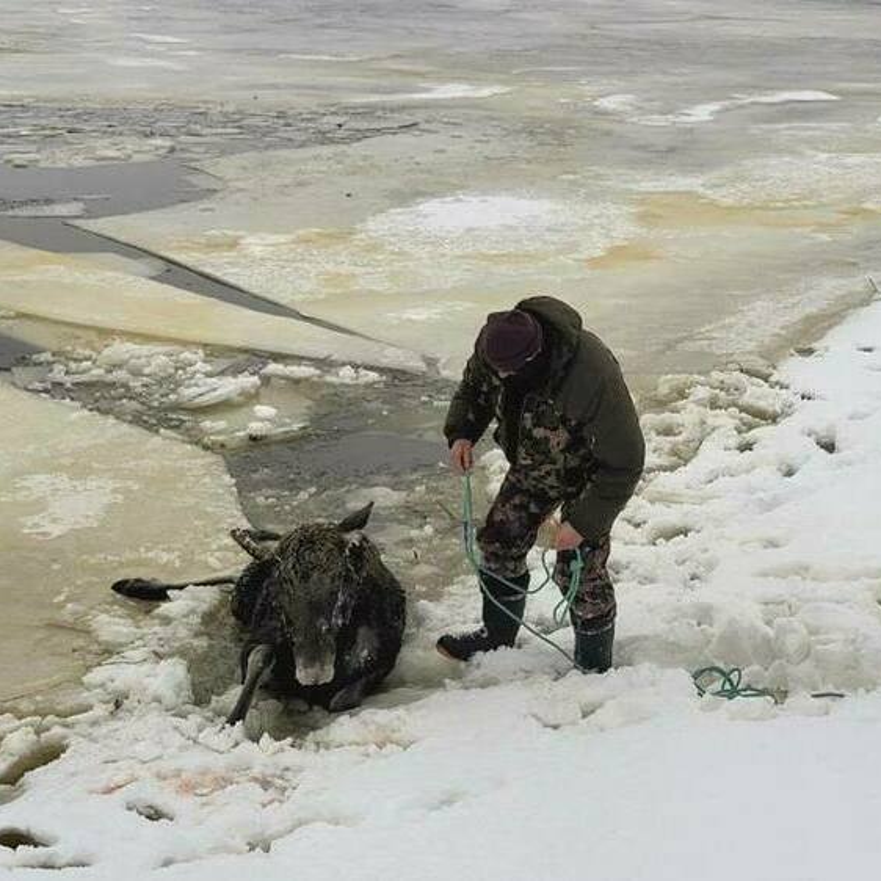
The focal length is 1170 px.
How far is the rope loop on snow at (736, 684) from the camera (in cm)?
428.1
